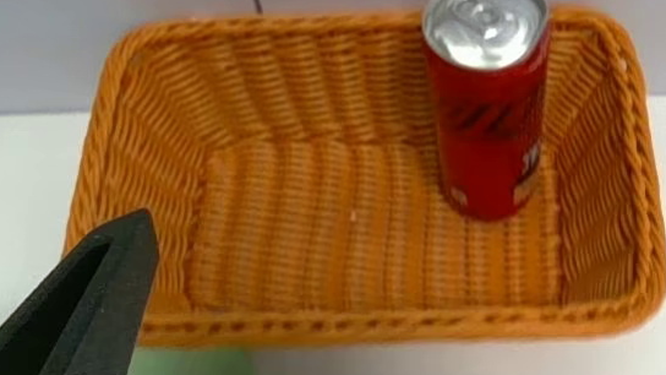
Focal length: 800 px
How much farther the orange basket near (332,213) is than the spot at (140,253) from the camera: 37.6 centimeters.
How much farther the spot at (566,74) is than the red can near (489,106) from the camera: 9.7 centimeters.
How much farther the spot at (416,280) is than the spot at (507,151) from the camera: 6.4 centimeters.
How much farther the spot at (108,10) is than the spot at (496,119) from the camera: 10.9 centimeters.
